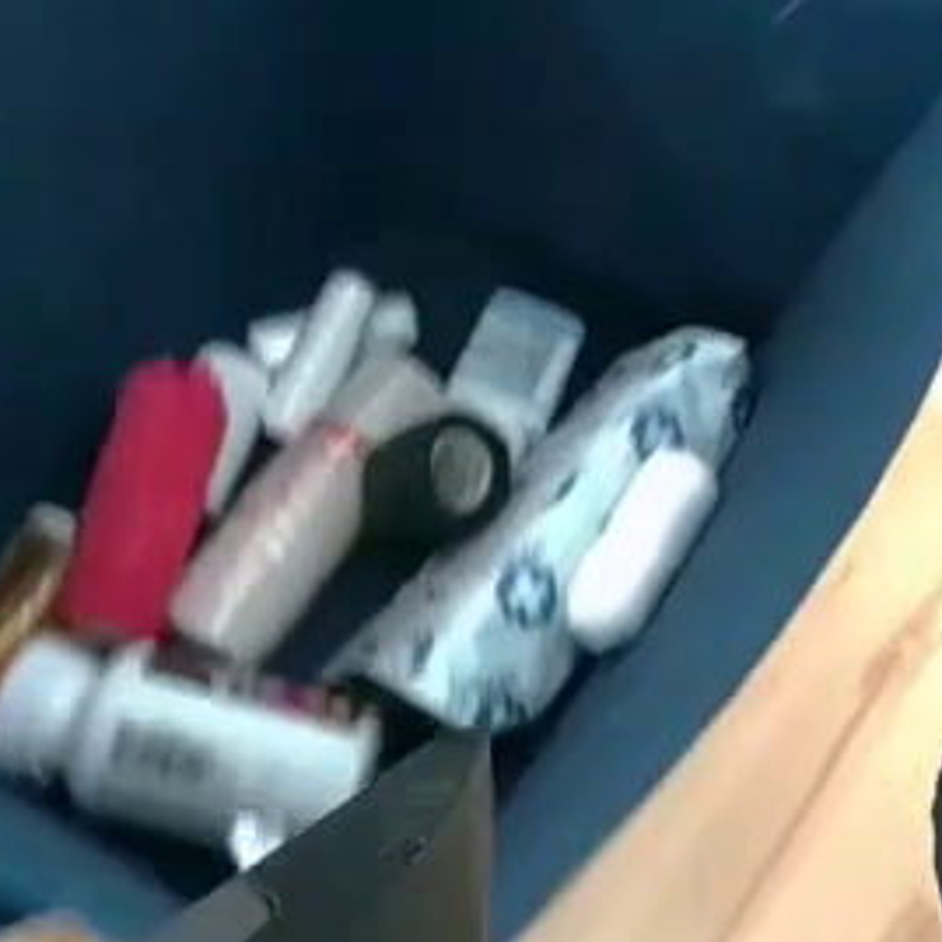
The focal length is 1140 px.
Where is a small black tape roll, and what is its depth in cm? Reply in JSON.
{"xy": [435, 481], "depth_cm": 45.2}
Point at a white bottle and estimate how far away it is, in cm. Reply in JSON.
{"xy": [187, 744], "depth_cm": 38.3}
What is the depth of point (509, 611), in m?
0.40
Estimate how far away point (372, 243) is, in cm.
55.3
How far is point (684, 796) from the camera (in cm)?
47.6
